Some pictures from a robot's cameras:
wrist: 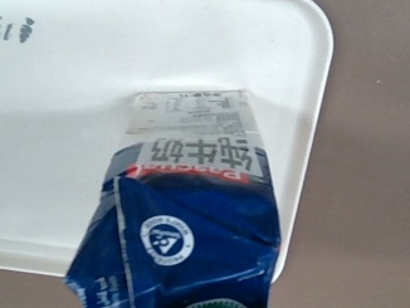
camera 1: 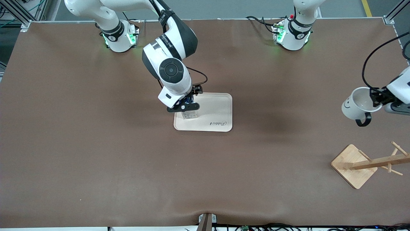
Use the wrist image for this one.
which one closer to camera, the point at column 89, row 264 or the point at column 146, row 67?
Measured from the camera, the closer of the point at column 89, row 264 and the point at column 146, row 67 is the point at column 89, row 264.

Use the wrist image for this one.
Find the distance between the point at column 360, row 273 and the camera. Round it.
Seen from the camera, the point at column 360, row 273 lies at a depth of 14 inches.

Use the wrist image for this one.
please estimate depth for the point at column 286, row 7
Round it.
The point at column 286, row 7 sits 12 inches from the camera.

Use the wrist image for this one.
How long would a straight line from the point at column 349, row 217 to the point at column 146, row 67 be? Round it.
distance from the point at column 349, row 217 to the point at column 146, row 67 is roughly 7 inches

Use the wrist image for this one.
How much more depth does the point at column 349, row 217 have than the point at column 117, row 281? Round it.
The point at column 349, row 217 sits deeper in the scene than the point at column 117, row 281, by 8 inches.

